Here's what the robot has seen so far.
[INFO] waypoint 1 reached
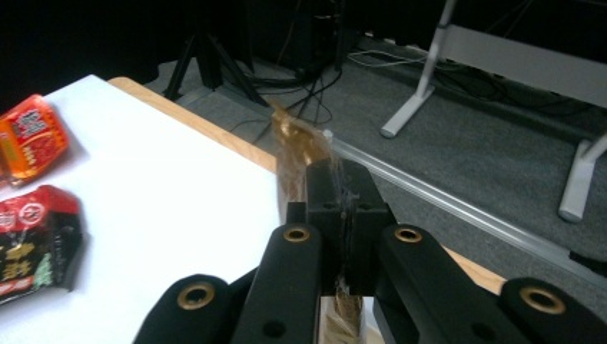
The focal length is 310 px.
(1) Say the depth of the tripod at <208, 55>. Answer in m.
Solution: roughly 1.56m
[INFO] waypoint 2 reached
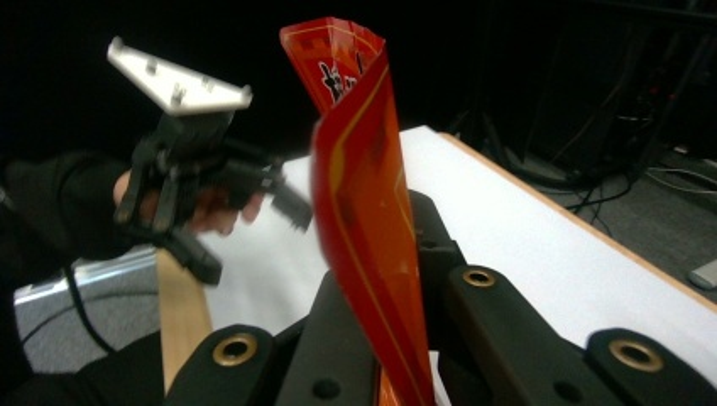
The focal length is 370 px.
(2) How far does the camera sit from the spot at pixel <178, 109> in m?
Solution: roughly 0.24m
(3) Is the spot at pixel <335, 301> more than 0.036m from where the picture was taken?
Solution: yep
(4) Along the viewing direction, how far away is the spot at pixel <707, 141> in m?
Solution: roughly 1.73m
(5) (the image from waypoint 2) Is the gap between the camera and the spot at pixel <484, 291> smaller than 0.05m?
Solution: nope
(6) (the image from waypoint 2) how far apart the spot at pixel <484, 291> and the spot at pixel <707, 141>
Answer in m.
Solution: roughly 2.35m
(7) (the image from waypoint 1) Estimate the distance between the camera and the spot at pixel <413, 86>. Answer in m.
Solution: roughly 1.71m
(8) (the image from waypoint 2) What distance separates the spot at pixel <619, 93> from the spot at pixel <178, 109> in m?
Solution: roughly 1.57m
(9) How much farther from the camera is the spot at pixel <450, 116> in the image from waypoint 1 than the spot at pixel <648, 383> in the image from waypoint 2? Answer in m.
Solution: 1.50m
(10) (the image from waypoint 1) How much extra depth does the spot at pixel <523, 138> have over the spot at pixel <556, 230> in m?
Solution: roughly 0.32m
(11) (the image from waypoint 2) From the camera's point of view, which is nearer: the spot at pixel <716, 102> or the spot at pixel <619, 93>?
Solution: the spot at pixel <619, 93>
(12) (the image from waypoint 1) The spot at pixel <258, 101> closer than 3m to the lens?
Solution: yep
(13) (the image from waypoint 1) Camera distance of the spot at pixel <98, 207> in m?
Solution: roughly 0.41m
